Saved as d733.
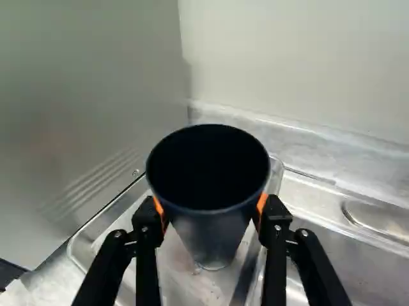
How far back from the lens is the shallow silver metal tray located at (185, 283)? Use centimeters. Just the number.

19.7

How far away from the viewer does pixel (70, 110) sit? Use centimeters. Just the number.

15.8

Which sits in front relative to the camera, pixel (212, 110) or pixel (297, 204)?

pixel (297, 204)

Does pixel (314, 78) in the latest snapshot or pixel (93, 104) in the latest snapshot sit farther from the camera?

pixel (314, 78) in the latest snapshot

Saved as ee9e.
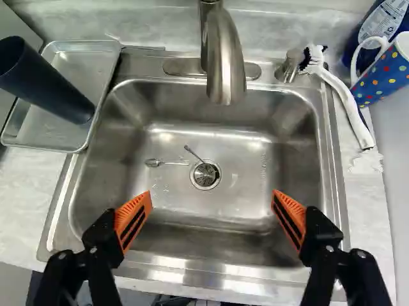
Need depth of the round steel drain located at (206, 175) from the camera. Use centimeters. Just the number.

53.6

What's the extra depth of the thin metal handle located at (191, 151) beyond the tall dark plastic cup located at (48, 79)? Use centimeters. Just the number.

29.4

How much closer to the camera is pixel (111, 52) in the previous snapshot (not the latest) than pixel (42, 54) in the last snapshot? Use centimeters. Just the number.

23.0

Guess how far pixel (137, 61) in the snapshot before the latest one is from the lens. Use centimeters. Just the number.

20.7

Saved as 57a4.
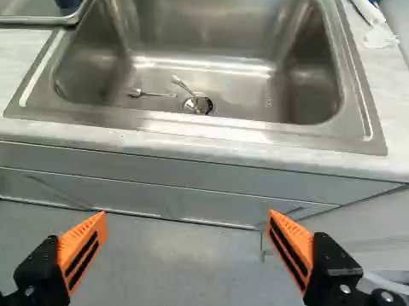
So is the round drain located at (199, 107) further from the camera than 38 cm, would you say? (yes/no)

Yes.

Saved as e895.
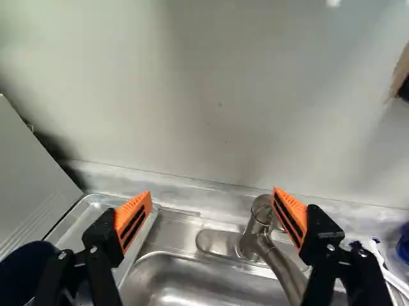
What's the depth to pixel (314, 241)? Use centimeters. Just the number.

10.8

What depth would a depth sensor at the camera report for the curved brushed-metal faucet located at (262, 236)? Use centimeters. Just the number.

26.1

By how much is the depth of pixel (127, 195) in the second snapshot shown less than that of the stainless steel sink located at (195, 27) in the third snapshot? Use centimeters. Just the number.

12.4

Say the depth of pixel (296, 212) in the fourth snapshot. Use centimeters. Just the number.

13.3

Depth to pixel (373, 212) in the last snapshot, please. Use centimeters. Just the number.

33.8

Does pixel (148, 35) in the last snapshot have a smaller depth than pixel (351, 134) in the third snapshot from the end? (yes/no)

Yes.

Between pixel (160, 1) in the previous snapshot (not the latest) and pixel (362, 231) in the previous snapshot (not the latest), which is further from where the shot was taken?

pixel (160, 1) in the previous snapshot (not the latest)

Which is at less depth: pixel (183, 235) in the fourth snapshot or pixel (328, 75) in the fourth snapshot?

pixel (328, 75) in the fourth snapshot

